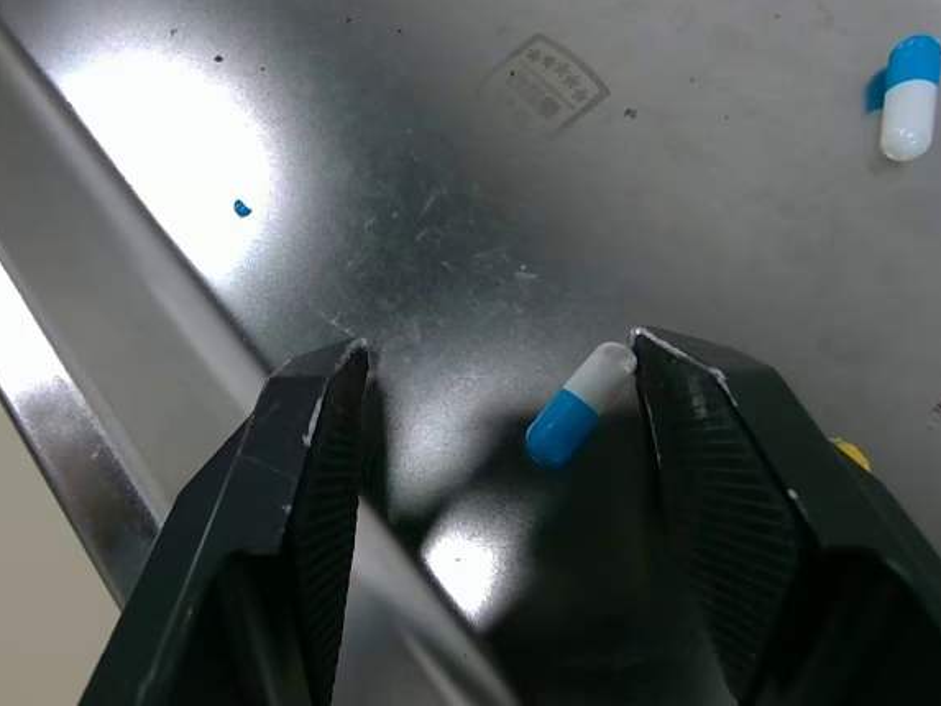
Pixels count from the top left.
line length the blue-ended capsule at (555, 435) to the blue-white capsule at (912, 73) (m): 0.09
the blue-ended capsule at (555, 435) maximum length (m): 0.02
